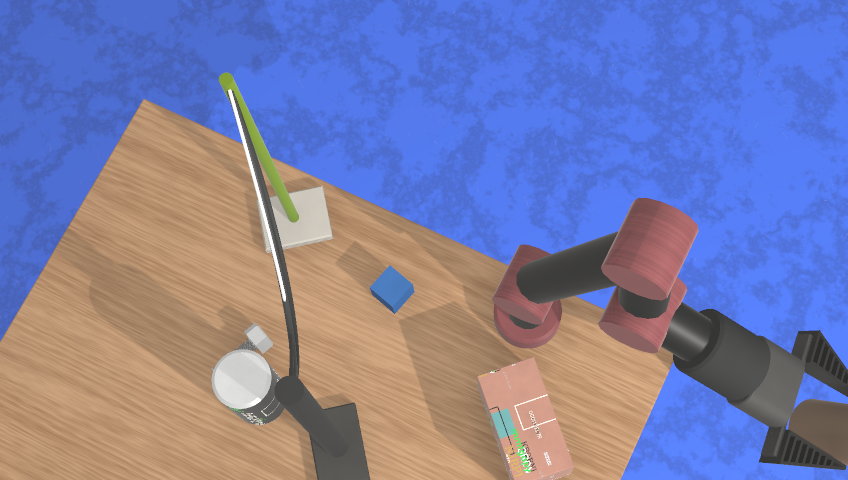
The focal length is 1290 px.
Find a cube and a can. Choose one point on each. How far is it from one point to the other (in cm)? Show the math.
Cube: pixel (392, 289), depth ≈ 151.2 cm
Can: pixel (247, 386), depth ≈ 140.0 cm
Gap in the image plane ≈ 18.5 cm
Depth gap = 151.2 - 140.0 = 11.2 cm
Total distance = sqrt(gap in the image plane^2 + depth gap^2) = sqrt(18.5^2 + 11.2^2) = 21.6 cm
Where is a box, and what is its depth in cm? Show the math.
Location: (524, 422)
Edges: (494, 435), (554, 414)
Size in pixels = sqrt((554 - 494)^2 + (435 - 414)^2) = 64 px
True size ≈ 7.1 cm
Distance = focal length * true size / size in pixels = 1290 * 7.1 / 64 = 143.1 cm
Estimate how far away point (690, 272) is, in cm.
234.1
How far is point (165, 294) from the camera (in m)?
1.563
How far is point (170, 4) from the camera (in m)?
2.557
